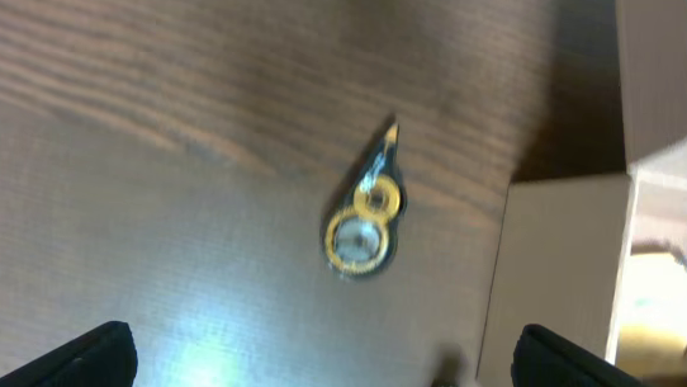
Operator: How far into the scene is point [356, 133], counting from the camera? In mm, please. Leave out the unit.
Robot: 266
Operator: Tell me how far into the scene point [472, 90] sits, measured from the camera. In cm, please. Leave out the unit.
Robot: 27.9
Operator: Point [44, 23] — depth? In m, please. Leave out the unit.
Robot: 0.236
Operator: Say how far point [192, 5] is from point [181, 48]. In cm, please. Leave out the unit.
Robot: 2.8
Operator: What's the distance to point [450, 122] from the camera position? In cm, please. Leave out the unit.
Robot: 27.6
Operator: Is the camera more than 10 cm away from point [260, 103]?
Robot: yes
